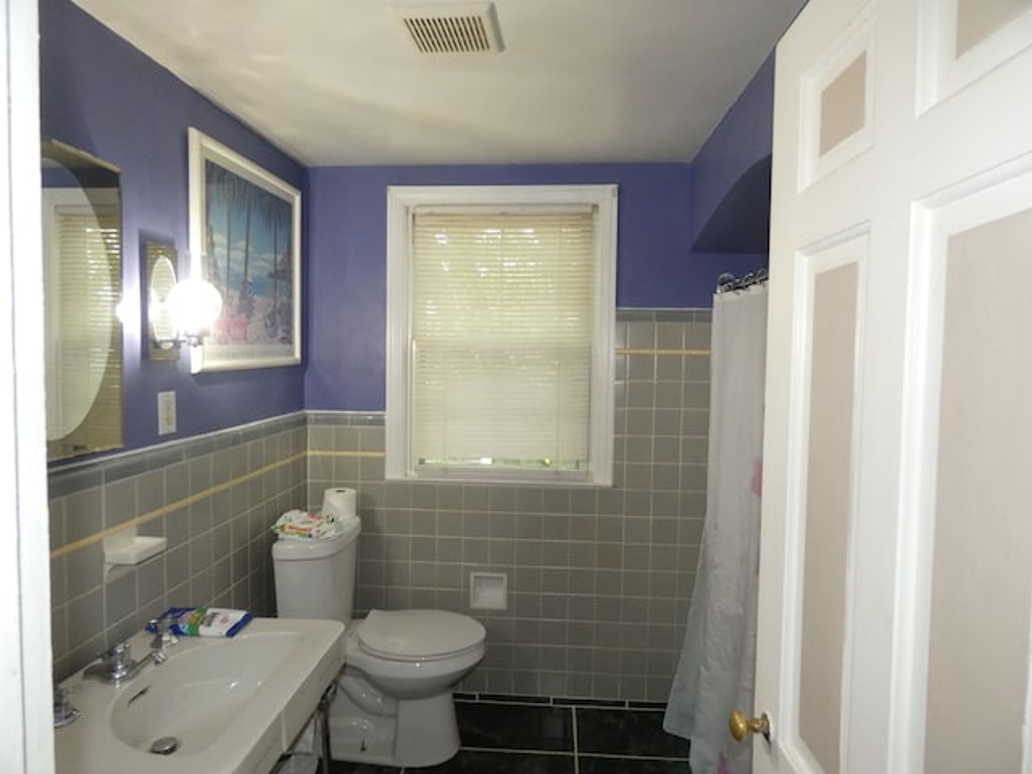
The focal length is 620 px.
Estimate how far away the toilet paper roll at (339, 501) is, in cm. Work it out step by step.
Edges: (322, 503), (357, 503)
True size ≈ 14.1 cm
Size in pixels = 357 − 322 = 35 px
Distance = focal length × true size / size in pixels = 620 × 14.1 / 35 = 249.8 cm
